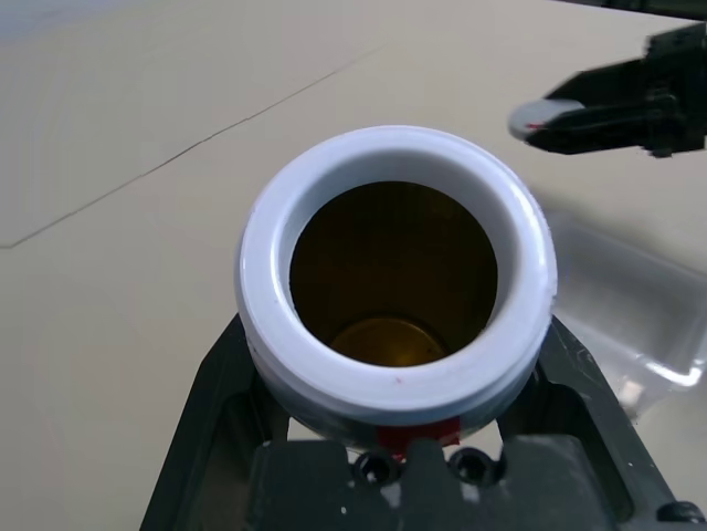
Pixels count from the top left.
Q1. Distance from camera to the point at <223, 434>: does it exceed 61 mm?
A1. Yes.

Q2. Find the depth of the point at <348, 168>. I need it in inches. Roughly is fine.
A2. 3 in.

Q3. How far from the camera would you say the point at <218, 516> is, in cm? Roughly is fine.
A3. 7 cm.

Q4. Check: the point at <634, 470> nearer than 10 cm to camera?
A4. Yes.

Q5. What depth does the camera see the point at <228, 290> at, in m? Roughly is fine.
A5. 0.32 m.

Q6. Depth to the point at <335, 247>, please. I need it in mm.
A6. 103 mm.

